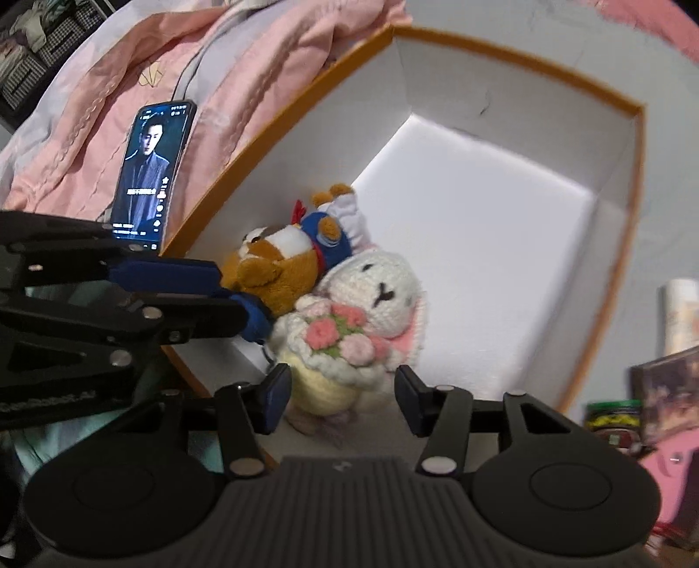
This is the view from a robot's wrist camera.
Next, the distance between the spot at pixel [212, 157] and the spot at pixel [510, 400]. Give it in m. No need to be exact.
That's roughly 0.29 metres.
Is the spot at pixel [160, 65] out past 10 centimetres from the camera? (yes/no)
yes
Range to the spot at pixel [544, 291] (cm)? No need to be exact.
It's 22 centimetres away.
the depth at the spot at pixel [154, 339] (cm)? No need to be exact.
Depth: 10 centimetres.
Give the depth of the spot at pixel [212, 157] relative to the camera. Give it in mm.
260 millimetres, roughly.
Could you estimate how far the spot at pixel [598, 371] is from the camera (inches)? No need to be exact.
It's 7 inches away.
